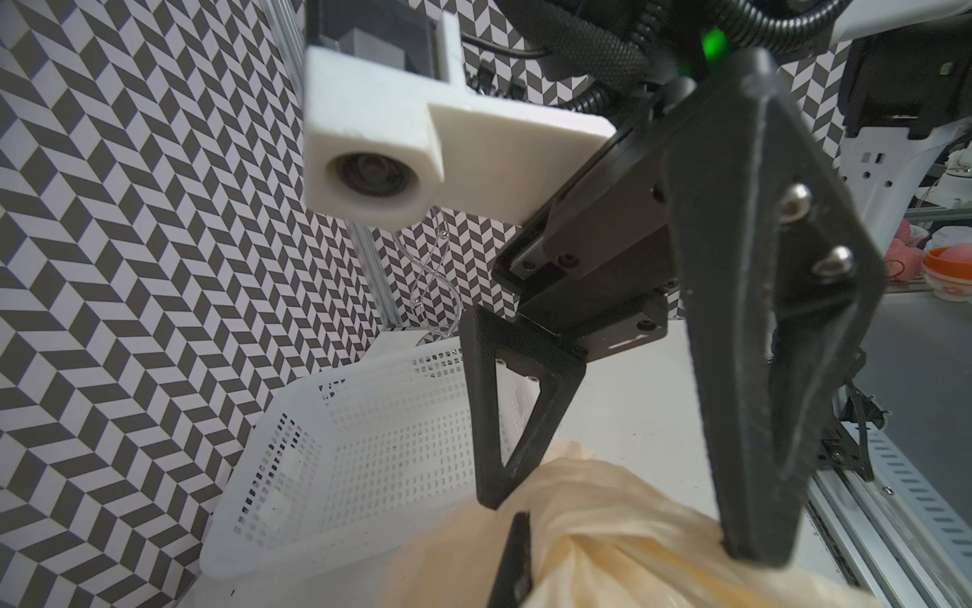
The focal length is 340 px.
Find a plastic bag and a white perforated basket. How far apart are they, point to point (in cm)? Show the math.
Plastic bag: at (676, 568), depth ≈ 7.2 cm
White perforated basket: at (352, 469), depth ≈ 48.6 cm
Offset across the image ≈ 30.0 cm
Depth offset = 48.6 - 7.2 = 41.4 cm
Distance = sqrt(offset across the image^2 + depth offset^2) = sqrt(30.0^2 + 41.4^2) = 51.1 cm
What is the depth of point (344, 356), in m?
0.69
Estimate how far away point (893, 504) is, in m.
0.35
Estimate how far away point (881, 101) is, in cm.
26.5
